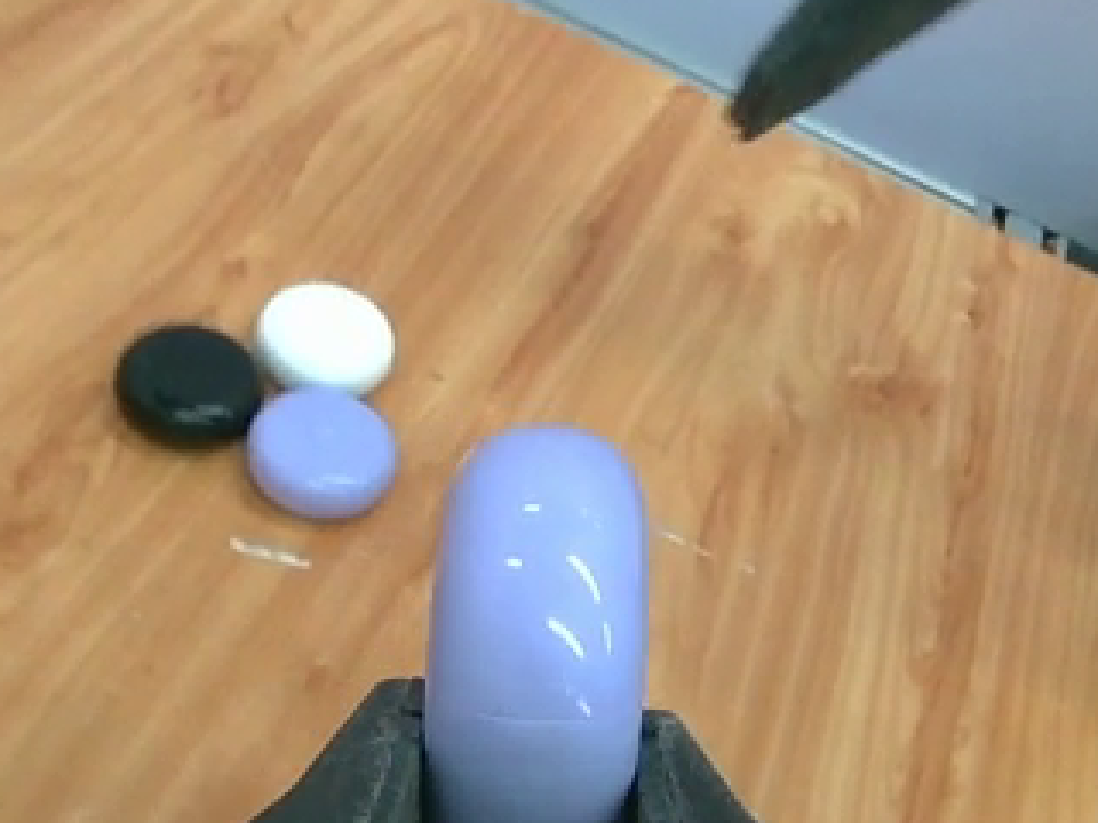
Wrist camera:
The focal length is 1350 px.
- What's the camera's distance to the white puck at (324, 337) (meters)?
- 0.470 m.
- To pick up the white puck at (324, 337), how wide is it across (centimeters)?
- Looks like 4.7 cm.
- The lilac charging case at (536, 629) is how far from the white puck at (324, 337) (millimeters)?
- Close to 369 mm.
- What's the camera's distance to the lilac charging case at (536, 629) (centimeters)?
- The lilac charging case at (536, 629) sits about 11.8 cm away.
